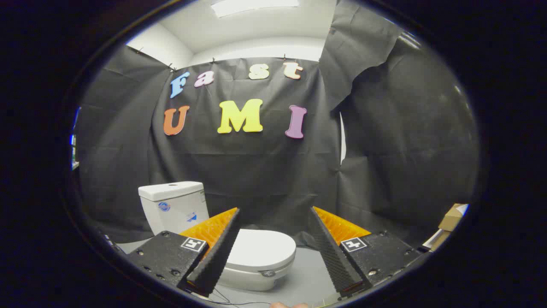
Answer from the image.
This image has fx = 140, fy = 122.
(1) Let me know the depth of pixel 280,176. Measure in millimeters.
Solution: 1226 millimeters
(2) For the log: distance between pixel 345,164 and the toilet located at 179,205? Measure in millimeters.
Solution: 1066 millimeters
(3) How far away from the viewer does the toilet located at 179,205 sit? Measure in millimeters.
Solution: 460 millimeters
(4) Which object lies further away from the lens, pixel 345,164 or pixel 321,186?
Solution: pixel 321,186
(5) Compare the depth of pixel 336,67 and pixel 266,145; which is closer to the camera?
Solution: pixel 336,67
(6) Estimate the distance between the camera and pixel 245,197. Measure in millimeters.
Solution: 1201 millimeters
